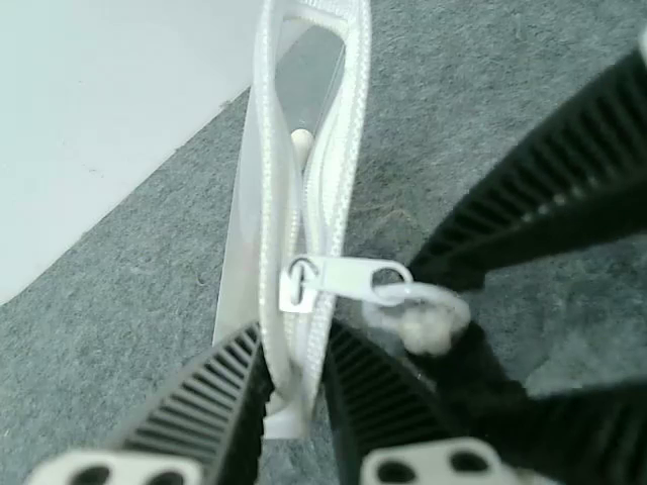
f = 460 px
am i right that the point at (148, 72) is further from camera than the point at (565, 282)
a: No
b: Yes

b

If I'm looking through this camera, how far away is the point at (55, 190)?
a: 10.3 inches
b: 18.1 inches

b

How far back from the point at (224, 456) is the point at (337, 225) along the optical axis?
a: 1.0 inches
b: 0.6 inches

a

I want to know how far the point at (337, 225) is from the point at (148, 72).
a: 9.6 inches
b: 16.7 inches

b

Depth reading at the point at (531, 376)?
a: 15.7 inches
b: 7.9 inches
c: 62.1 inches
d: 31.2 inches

b

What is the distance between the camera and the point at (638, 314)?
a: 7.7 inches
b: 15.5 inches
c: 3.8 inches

a

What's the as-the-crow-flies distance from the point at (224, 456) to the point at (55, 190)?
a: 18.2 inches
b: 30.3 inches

a

